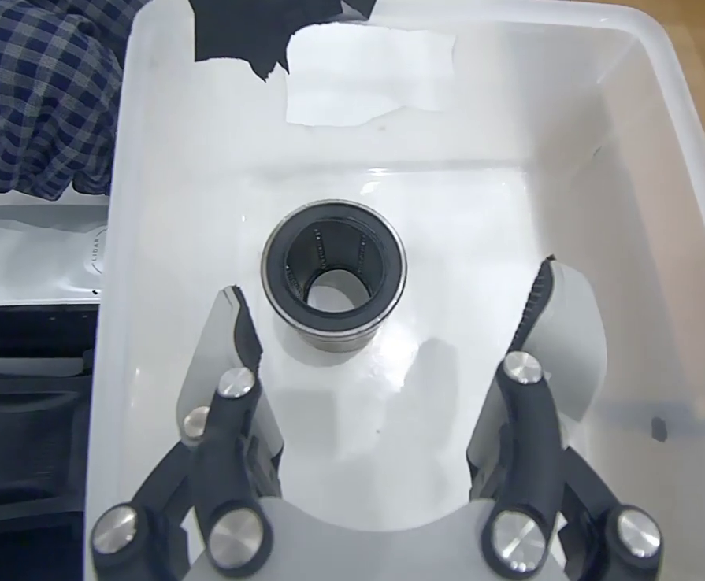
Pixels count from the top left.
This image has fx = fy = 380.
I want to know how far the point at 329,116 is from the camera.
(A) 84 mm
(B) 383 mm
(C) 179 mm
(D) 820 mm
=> (C) 179 mm
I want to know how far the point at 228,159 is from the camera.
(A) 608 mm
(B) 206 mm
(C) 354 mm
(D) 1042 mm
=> (B) 206 mm
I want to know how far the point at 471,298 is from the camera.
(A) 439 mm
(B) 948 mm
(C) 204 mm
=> (C) 204 mm
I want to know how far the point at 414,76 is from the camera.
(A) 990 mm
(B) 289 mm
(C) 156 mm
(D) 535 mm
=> (C) 156 mm
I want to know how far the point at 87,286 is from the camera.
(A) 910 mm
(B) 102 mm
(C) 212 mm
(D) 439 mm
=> (D) 439 mm
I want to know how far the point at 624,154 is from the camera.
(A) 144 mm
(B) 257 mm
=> (A) 144 mm
